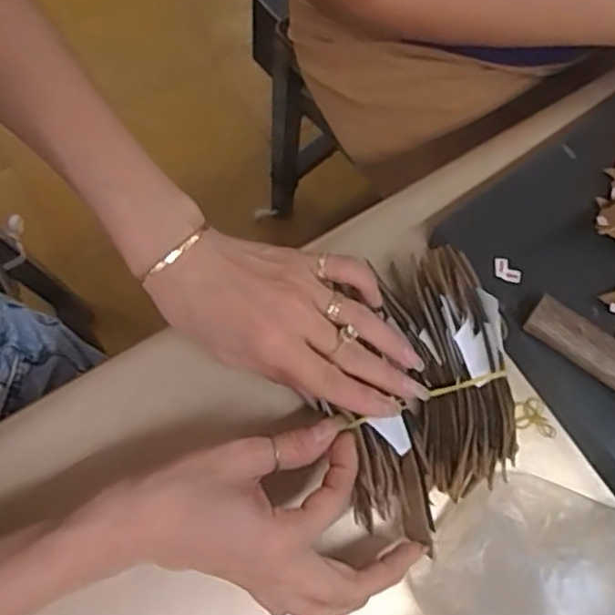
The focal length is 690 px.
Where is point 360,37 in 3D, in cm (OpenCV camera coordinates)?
(4.5, -22.6, 57.4)

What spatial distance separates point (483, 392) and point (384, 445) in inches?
2.57

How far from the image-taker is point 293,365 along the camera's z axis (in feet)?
1.189

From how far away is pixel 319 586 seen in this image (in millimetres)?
348

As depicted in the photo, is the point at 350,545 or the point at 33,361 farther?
the point at 33,361

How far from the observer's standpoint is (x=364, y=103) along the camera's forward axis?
1.930 feet

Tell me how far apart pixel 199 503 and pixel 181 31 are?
1.139 metres

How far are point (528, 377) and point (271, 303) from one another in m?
0.170

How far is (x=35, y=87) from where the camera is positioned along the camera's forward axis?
15.03 inches

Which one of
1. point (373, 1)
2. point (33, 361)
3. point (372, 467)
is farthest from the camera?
point (33, 361)

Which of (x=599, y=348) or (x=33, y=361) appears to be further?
(x=33, y=361)

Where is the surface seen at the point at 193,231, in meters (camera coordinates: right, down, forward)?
(-0.061, -0.041, 0.378)

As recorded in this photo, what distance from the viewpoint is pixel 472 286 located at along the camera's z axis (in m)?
0.406

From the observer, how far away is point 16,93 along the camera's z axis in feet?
1.248

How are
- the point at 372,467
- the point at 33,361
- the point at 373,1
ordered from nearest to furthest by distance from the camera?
the point at 372,467, the point at 373,1, the point at 33,361

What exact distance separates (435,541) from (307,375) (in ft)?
0.385

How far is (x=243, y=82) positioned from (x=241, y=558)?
106.8cm

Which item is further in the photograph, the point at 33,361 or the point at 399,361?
the point at 33,361

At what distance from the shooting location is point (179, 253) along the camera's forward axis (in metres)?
0.375

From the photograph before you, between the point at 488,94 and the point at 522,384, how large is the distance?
260 millimetres

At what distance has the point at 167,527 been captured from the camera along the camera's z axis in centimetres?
33.3

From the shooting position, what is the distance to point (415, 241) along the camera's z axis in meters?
0.433

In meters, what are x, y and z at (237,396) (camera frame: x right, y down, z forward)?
(-0.041, 0.053, 0.416)
